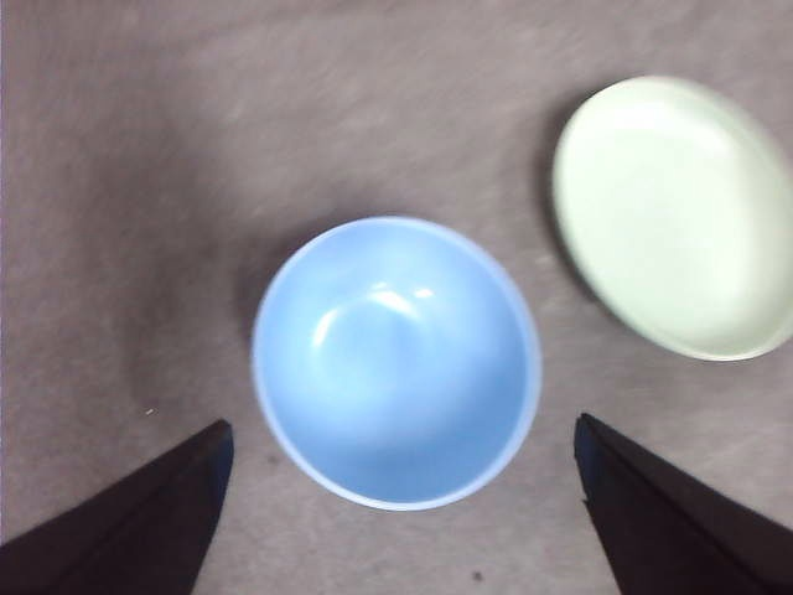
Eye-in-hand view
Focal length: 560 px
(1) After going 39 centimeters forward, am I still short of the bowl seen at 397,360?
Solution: No.
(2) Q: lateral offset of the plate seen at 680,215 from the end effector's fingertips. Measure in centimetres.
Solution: Right 19.3 centimeters.
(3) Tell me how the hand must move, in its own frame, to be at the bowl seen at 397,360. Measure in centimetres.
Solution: Left 0.6 centimeters / down 6.9 centimeters / forward 17.2 centimeters.
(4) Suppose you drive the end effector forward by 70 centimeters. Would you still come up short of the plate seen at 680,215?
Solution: No.
